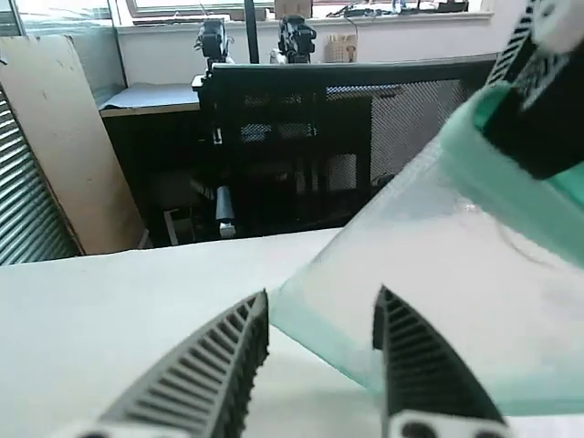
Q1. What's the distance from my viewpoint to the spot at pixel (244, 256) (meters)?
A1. Somewhere near 0.46 meters.

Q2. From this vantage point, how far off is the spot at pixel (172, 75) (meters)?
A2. About 2.16 meters.

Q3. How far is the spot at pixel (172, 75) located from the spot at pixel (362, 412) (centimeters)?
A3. I'd say 219 centimeters.

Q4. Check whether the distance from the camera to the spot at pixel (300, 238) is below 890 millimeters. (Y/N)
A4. Y

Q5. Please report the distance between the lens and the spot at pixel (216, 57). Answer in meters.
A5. Close to 1.18 meters.

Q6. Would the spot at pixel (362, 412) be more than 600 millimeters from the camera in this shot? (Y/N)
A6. N

